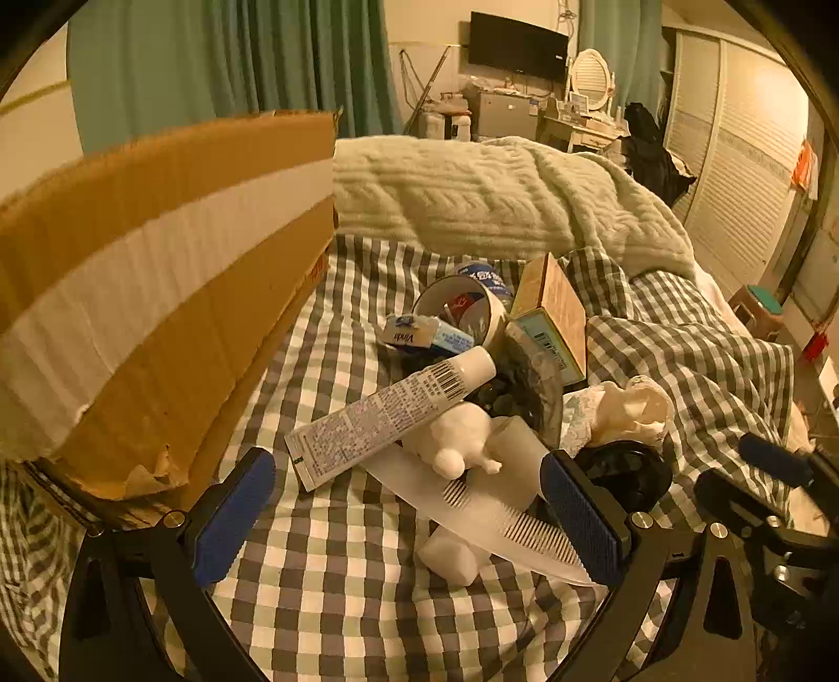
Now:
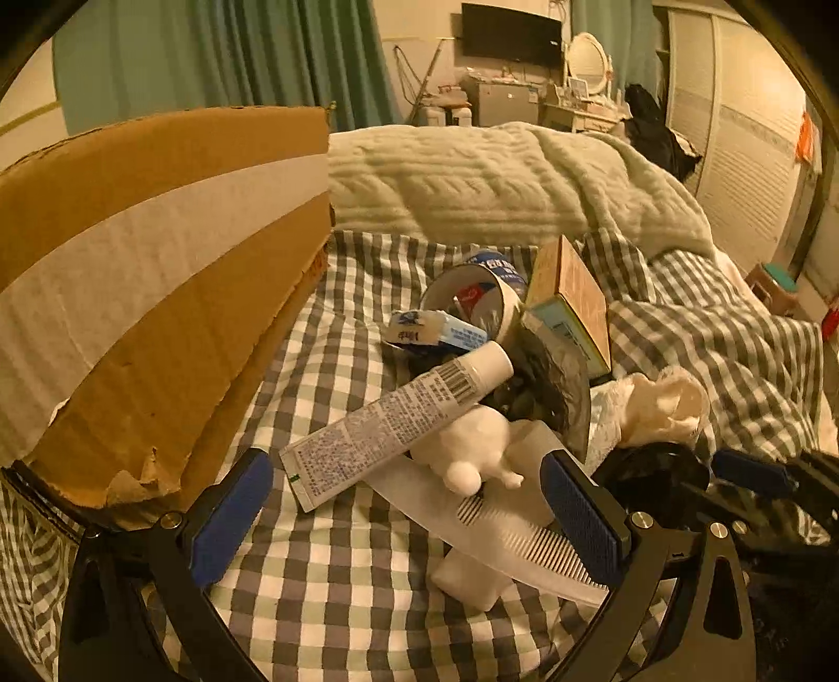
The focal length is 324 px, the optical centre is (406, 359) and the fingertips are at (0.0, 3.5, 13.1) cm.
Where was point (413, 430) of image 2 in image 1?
[408, 420]
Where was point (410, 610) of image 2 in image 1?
[399, 584]
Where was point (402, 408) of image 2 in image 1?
[399, 400]
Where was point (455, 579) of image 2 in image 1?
[440, 556]
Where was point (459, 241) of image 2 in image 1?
[453, 251]
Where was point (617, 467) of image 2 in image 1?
[587, 462]
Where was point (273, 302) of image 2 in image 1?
[277, 306]
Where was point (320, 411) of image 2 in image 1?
[323, 401]
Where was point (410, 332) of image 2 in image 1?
[405, 335]
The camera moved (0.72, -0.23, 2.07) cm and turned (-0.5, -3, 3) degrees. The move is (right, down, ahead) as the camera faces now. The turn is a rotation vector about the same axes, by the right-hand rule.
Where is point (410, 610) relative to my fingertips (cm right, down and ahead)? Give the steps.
Same point in image 1: (399, 584)
Lens distortion: too large to triangulate
Estimated depth ≈ 11.2 cm
Right of the camera ≈ 0.2 cm
Down from the camera ≈ 11.2 cm
Offset = (right, down, depth) - fingertips = (0.2, 11.2, 11.2) - (0.0, 3.5, 13.1) = (0.2, 7.7, -1.9) cm
Between the fingers? no
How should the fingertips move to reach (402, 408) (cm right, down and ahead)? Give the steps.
Same point in image 1: (399, 400)
Lens distortion: small
Corrected for the turn = (399, 400) rotated by (0.5, 3, -3) degrees = (418, 397)
Disparity in x = 418 - 402 = 16 px
Pixels from centre = 418 - 406 = 12 px
Depth = (focal length · move right - pixels from centre · move ahead) / disparity = (324 · 0.72 - 12 · 2.07) / 16 = (233.28 - 24.84) / 16 = 208.44 / 16 = 13.0 cm
Right of the camera = (x - centre x) · depth / focal length = (402 - 406) · 13.0 / 324 = -0.2 cm
Down from the camera = (y - centre y) · depth / focal length = (408 - 359) · 13.0 / 324 = 2.0 cm
Offset = (right, down, depth) - fingertips = (-0.2, 2.0, 13.0) - (0.0, 3.5, 13.1) = (-0.2, -1.5, -0.1) cm
Between the fingers? maybe
